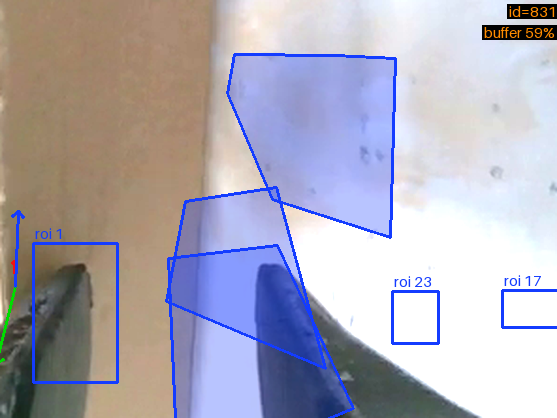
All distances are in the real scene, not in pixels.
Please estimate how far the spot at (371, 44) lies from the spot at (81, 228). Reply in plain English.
The actual distance between the spot at (371, 44) and the spot at (81, 228) is close to 2.5 in.
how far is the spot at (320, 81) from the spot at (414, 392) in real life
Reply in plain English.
Straight-line distance, the spot at (414, 392) to the spot at (320, 81): 3.3 in.
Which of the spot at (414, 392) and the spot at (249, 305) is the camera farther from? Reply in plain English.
Of the two, the spot at (414, 392) and the spot at (249, 305), the farther is the spot at (249, 305).
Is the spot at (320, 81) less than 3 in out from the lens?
No.
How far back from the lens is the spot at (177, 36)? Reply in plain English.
In camera coordinates, the spot at (177, 36) has a depth of 6.1 in.
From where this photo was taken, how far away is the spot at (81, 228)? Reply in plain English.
The depth of the spot at (81, 228) is 5.9 in.
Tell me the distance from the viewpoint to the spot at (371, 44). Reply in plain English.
The distance between the lens and the spot at (371, 44) is 6.0 in.
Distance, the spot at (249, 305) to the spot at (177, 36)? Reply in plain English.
Going straight from the spot at (249, 305) to the spot at (177, 36) covers 2.8 in.
